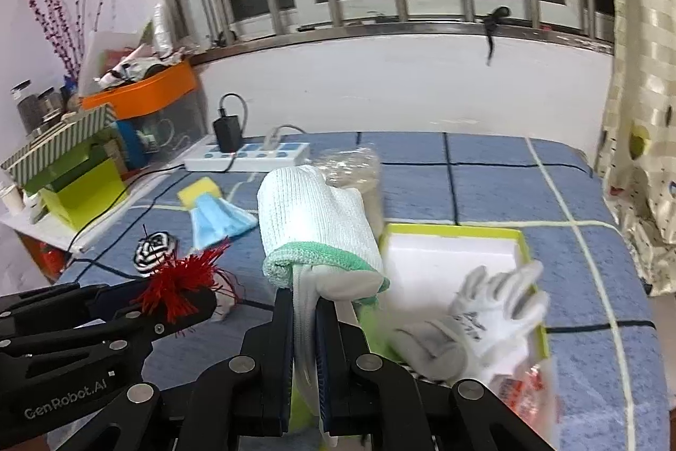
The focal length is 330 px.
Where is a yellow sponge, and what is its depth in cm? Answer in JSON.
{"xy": [187, 196], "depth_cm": 48.7}
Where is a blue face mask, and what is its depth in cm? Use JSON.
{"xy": [217, 220], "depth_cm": 41.1}
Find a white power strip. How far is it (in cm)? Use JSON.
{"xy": [252, 157], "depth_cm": 58.6}
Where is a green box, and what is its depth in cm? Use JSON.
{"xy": [87, 196], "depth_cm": 55.3}
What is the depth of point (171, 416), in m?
0.06
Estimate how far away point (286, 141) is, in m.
0.63
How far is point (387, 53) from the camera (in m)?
0.60
